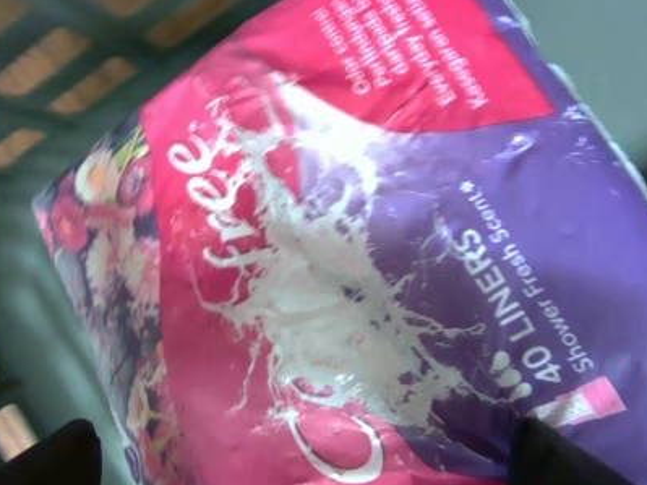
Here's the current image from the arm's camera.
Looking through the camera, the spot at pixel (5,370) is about 7.2 inches away.
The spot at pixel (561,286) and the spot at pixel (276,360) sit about 2.1 inches from each other.
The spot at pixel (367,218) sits 4.0 inches from the camera.
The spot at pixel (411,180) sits 4.0 inches from the camera.
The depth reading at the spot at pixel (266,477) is 3.9 inches.
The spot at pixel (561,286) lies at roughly 3.7 inches from the camera.
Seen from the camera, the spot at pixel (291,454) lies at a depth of 3.9 inches.
